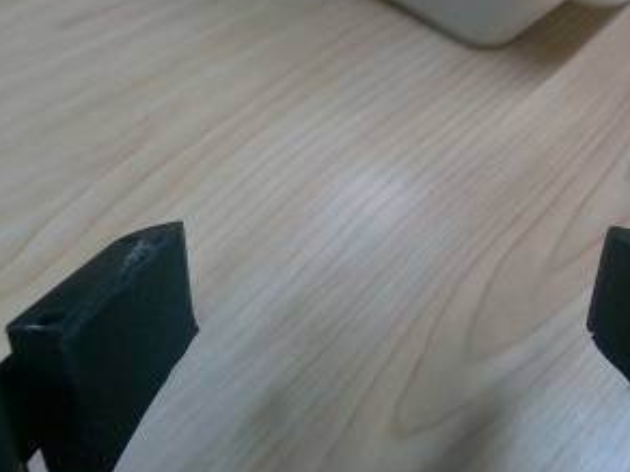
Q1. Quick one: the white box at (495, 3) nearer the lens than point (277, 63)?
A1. yes

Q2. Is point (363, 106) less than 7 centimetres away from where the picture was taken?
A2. no

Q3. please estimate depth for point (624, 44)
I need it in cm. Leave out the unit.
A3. 19.0

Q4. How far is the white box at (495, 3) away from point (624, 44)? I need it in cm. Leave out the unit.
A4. 6.8

